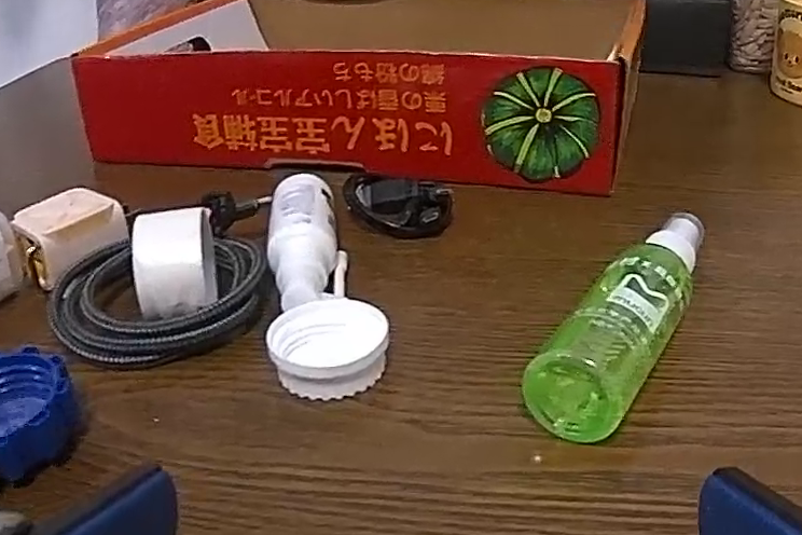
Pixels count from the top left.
hey, in this photo is the white cap seen at (328, 350) on the left or right side of the cardboard box seen at (483, 86)?
(a) left (b) right
a
If the robot picked up the white cap seen at (328, 350) and set it down at the cardboard box seen at (483, 86), would the object move farther from the camera or closer to the camera?
(a) closer (b) farther
b
Can you confirm whether the white cap seen at (328, 350) is wider than 6 centimetres?
(a) No (b) Yes
a
